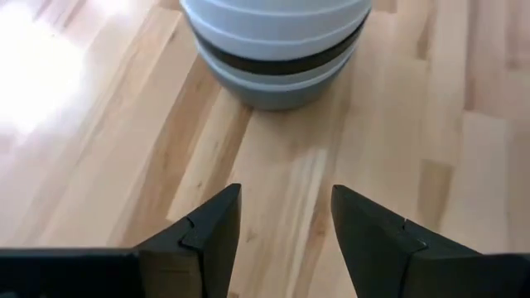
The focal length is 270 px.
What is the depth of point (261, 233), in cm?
24.3
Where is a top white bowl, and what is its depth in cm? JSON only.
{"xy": [262, 29], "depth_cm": 16.8}
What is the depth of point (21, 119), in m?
0.285
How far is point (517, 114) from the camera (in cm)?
28.3
